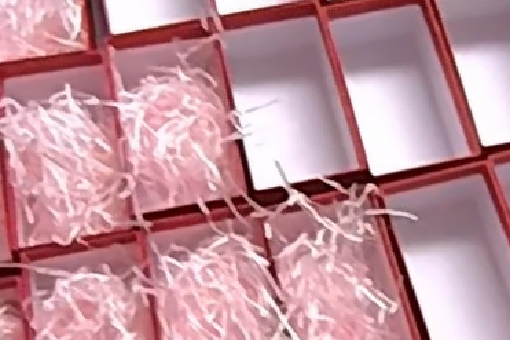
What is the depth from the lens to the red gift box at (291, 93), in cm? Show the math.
Opposite edges: (271, 23), (307, 181)
Actual span parallel to the image plane ≈ 13.5 cm
Apparent span = √((307 − 271)² + (181 − 23)²) = 162 px
Focal length ≈ 880 px
Depth = focal length × actual span ÷ apparent span = 880 × 13.5 ÷ 162 = 73.3 cm
